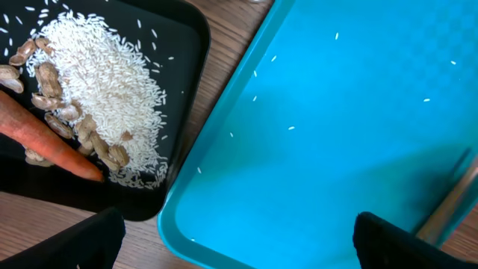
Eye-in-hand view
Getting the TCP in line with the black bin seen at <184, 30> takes 49 millimeters to the left and 61 millimeters up.
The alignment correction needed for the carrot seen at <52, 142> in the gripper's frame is 164 millimeters to the left and 27 millimeters down.
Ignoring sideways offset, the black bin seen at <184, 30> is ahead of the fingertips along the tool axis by 161 millimeters.
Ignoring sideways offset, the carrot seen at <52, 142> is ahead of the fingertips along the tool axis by 116 millimeters.
